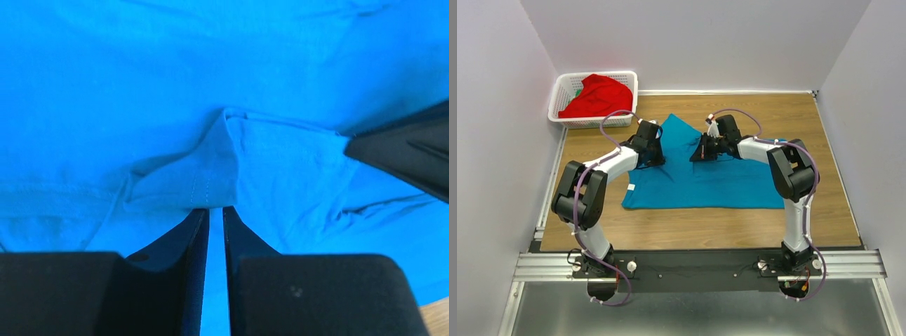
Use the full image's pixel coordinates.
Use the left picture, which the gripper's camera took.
farther of point (350, 220) and the teal shirt near (210, 175)	point (350, 220)
point (205, 70) depth from viewpoint	6 inches
sensor-to-point (231, 74) distance	6 inches
farther target (point (412, 81), point (165, 127))	point (412, 81)
camera depth of point (421, 107)	9 inches
point (153, 252) distance from viewpoint	3 inches
the teal shirt near (210, 175) to point (153, 252) straight line	4 inches
